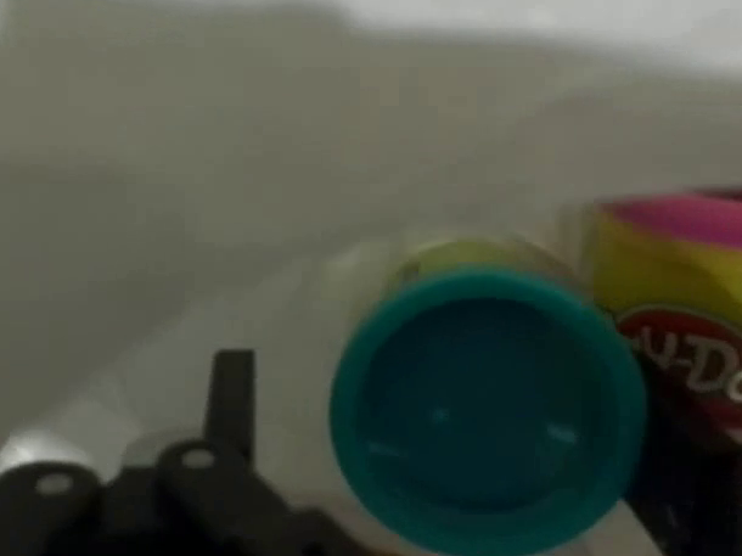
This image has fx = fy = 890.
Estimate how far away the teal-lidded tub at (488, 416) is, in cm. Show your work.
Actual span ≈ 5.3 cm
Opposite edges: (375, 517), (589, 303)
Span in pixels = √((589 - 375)² + (517 - 303)²) = 303 px
Depth = focal length · actual span / span in pixels = 890 · 5.3 / 303 = 15.6 cm
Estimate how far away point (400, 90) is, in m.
0.189
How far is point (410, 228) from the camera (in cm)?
19.5
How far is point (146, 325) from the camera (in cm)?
20.9
